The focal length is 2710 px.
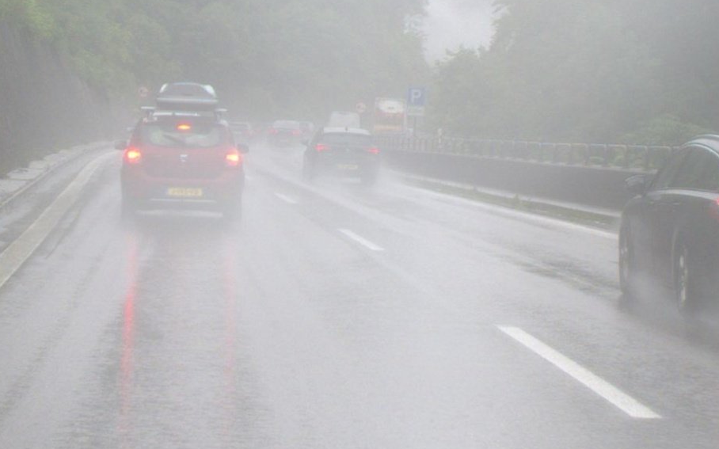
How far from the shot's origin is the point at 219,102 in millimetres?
36981

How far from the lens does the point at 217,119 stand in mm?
37236

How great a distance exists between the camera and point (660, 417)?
14.0 m

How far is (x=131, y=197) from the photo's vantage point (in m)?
36.7

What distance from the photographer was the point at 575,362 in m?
17.1

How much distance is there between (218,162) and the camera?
121ft

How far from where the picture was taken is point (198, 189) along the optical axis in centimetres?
3680
